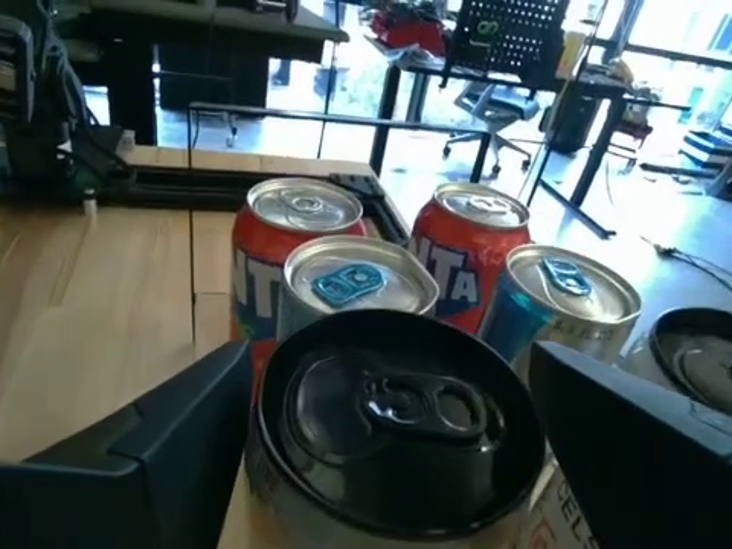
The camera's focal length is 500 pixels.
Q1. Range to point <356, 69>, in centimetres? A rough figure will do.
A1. 328 centimetres

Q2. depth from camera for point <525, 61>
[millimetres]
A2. 2187 millimetres

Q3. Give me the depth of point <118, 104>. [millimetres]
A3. 894 millimetres

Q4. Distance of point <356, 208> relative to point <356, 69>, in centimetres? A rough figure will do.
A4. 331 centimetres

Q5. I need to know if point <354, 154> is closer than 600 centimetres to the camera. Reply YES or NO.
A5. YES

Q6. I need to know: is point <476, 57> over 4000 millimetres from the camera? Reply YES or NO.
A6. NO

